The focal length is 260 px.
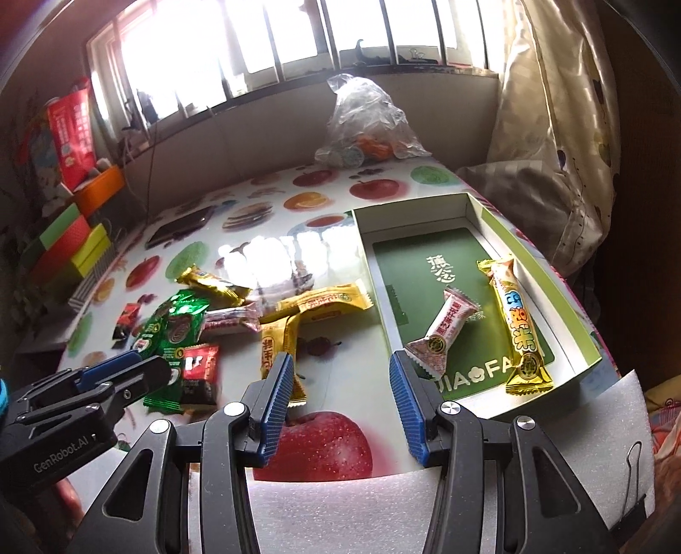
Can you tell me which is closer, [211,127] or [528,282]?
[528,282]

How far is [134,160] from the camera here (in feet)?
1.690

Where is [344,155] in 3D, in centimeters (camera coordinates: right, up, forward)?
(1.1, 27.7, 49.0)

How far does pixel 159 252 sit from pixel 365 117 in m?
0.468

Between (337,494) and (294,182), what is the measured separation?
0.515 meters

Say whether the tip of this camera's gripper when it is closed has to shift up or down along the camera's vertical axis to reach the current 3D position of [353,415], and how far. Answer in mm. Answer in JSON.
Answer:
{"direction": "down", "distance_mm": 49}

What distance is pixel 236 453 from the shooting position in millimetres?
60

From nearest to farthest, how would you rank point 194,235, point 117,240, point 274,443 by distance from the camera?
point 274,443
point 194,235
point 117,240

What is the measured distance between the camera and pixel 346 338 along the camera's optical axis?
0.211 metres

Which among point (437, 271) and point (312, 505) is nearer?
point (312, 505)

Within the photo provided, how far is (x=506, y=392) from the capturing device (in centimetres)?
14.6

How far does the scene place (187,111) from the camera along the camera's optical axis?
0.489 metres

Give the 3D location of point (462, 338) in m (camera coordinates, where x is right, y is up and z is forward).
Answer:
(0.096, -0.037, 0.186)

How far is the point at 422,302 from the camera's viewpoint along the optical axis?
0.219m

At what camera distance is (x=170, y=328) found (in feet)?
0.760

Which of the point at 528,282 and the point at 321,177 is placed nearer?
the point at 528,282

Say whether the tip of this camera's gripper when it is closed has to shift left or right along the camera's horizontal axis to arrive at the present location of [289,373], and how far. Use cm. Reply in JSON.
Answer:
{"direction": "left", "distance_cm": 2.3}

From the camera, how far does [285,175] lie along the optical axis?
0.543 m

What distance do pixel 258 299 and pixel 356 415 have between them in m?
0.157

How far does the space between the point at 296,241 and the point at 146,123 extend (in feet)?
2.173

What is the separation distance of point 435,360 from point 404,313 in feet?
0.185

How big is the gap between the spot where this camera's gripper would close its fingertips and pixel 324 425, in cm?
6.6

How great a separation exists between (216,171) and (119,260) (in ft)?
1.117

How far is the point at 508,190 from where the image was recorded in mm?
481

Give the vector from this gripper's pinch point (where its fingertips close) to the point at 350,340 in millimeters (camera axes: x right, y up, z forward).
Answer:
(8, -4, 80)

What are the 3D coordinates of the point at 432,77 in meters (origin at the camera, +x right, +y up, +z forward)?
(0.234, 0.533, 0.466)

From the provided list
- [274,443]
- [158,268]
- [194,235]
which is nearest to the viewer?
[274,443]
